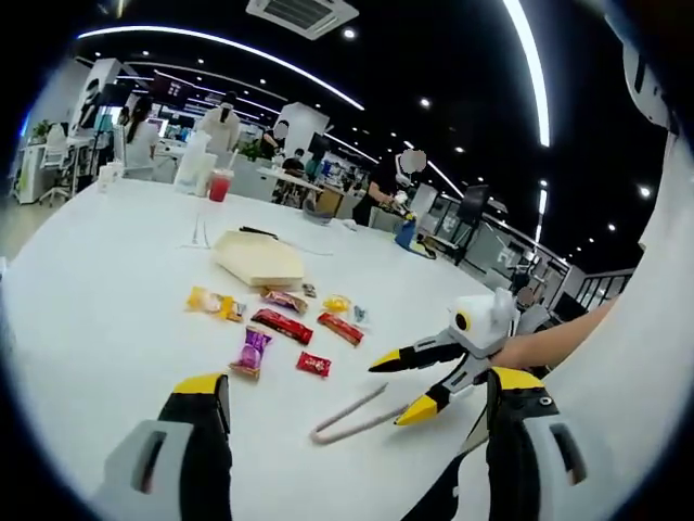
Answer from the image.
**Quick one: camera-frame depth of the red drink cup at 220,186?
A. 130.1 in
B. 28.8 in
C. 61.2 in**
B

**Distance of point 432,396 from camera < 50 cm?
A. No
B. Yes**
B

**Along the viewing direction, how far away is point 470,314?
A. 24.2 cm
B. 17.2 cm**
A

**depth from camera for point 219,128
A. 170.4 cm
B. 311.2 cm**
A

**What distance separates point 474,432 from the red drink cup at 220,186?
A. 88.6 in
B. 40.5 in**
B

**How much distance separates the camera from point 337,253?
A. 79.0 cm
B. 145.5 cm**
A

